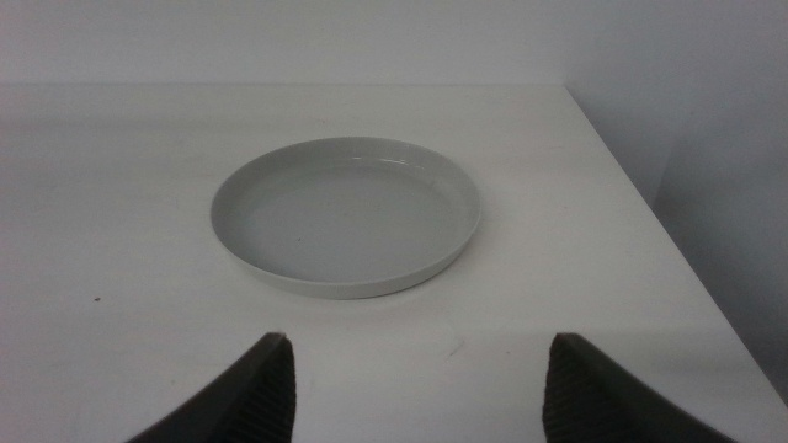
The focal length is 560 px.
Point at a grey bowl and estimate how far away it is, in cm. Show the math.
Position in the image: (347, 212)
Edge pixels: (211, 217), (480, 217)
Size in the image = 480 - 211 = 269 px
Actual size: about 18.3 cm
Distance from the camera = focal length * actual size / size in the image = 560 * 18.3 / 269 = 38.1 cm
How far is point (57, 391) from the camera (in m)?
0.28
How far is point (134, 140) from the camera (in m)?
0.50
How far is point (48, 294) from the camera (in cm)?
34.0
